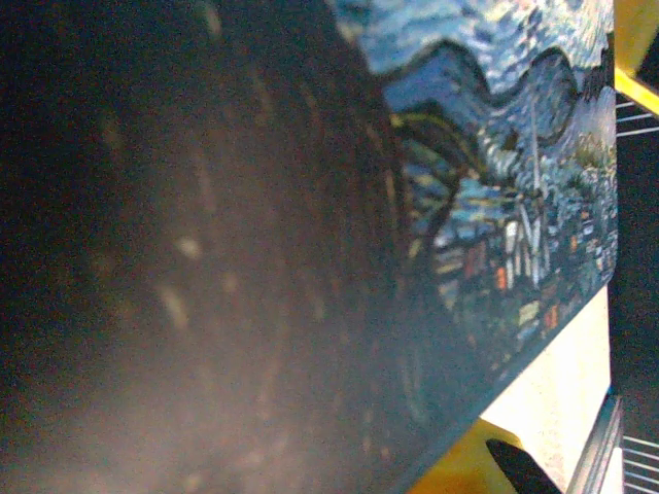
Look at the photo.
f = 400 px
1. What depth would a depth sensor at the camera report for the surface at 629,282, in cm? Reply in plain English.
That's 54.1 centimeters.
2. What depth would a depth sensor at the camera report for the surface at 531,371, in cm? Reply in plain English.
That's 28.6 centimeters.
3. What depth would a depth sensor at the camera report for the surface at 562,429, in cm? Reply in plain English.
That's 34.8 centimeters.
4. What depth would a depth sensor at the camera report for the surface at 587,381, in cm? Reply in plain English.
That's 42.1 centimeters.
